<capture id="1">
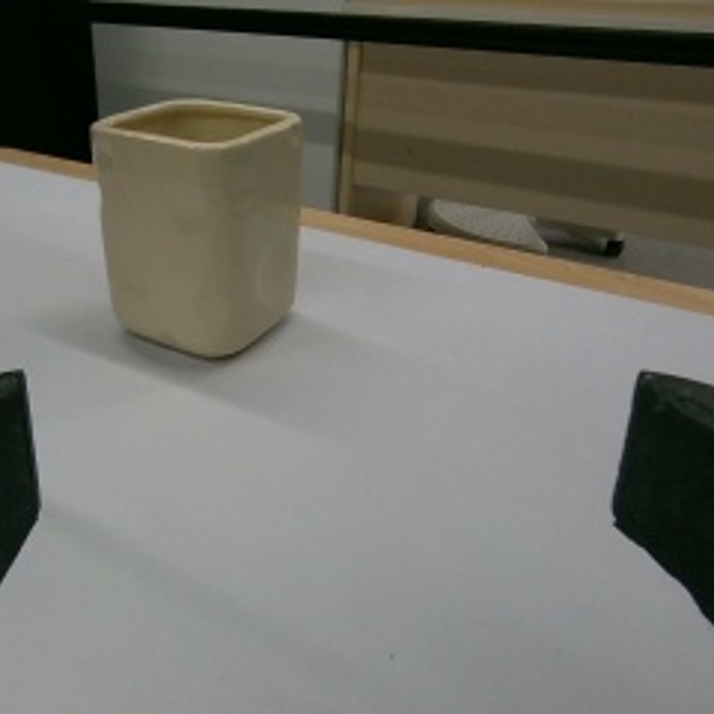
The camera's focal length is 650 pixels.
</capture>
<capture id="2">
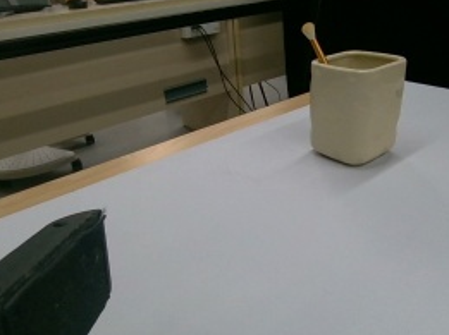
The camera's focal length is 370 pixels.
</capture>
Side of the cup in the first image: left.
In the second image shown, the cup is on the right.
